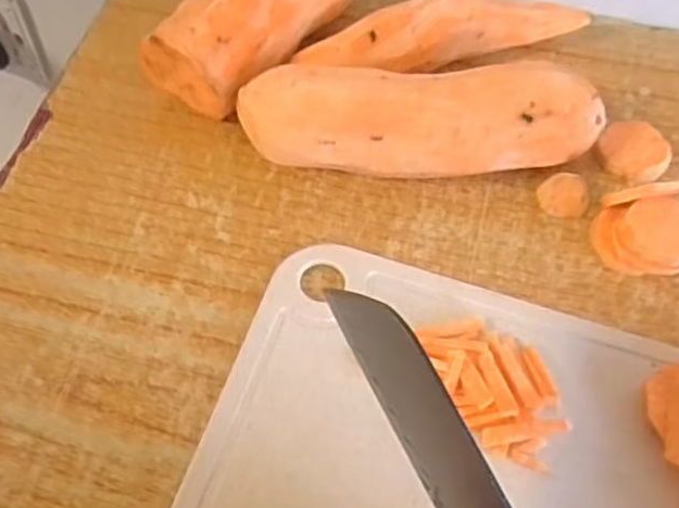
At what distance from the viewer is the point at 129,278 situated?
29.3cm

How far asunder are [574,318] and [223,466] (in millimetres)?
157

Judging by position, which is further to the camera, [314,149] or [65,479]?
[314,149]

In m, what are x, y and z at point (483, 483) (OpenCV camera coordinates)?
(0.053, 0.086, 0.261)

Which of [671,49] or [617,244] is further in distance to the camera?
[671,49]

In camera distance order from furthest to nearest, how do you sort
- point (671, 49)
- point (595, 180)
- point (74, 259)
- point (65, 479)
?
point (671, 49) > point (595, 180) > point (74, 259) > point (65, 479)

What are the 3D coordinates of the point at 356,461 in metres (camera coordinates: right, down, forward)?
(0.006, 0.079, 0.262)

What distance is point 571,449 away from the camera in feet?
0.875

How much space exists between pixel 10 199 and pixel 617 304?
0.897 ft

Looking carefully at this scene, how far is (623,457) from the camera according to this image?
26.7 cm

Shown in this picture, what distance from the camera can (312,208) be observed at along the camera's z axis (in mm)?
319

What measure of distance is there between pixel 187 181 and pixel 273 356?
97 mm

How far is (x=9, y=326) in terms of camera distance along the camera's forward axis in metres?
0.275

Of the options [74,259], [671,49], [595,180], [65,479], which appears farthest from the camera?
[671,49]

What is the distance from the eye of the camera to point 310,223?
0.315 meters

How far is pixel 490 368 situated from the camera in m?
0.270

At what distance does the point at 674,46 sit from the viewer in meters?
0.373

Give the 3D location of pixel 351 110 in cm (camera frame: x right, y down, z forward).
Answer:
(0.5, -6.1, 29.4)

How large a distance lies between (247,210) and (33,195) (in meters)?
0.099

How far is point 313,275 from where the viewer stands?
0.301 m

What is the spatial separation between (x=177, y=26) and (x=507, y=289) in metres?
0.184

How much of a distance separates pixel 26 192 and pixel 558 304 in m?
0.243

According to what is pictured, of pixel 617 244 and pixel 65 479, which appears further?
pixel 617 244
